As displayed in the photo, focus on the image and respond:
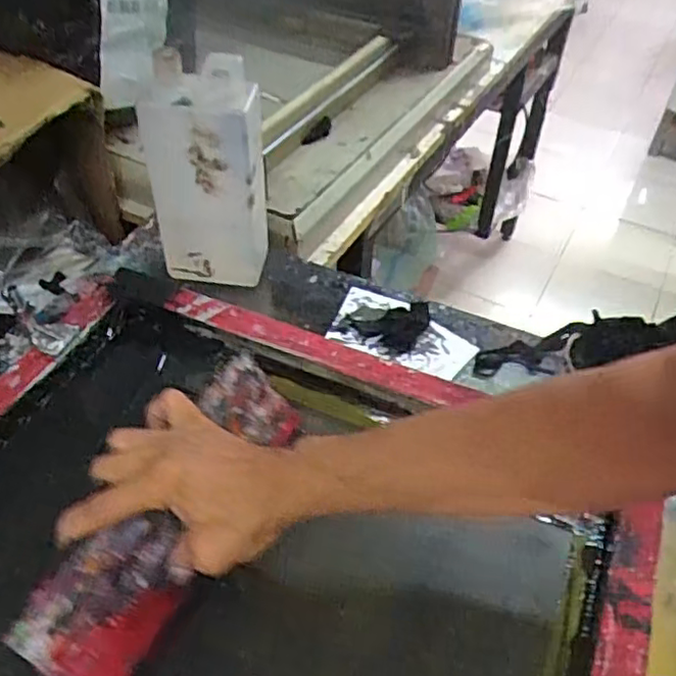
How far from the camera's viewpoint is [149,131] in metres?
0.55

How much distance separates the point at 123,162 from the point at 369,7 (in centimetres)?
42.3

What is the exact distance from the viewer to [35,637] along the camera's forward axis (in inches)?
14.29

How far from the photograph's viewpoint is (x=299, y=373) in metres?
0.56

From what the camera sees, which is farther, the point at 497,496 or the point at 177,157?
the point at 177,157

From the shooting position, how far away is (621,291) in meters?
1.86

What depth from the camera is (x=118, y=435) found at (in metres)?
0.43

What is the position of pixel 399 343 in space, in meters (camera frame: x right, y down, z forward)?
(0.058, 0.005, 0.610)

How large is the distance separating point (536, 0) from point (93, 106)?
947 mm

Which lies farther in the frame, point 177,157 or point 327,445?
point 177,157

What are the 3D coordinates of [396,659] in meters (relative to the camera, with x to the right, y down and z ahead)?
(0.039, 0.211, 0.428)

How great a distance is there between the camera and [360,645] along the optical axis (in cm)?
43.3

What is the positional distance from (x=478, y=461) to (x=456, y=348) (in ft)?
0.81

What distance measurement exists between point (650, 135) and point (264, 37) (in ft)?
6.47

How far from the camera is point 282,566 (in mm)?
462

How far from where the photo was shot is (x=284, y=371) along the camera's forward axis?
1.855 ft

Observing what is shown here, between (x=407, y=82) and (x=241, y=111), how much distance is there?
0.52 metres

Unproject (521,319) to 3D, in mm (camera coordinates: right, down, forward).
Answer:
(522, -54, 1855)

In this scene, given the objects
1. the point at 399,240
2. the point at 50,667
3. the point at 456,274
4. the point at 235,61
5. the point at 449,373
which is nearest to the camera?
the point at 50,667

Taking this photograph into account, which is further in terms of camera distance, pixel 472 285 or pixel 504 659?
pixel 472 285

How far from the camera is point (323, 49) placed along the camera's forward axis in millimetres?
995

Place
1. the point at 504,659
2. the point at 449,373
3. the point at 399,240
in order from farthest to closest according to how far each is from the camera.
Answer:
the point at 399,240, the point at 449,373, the point at 504,659

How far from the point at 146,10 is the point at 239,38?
0.926 feet
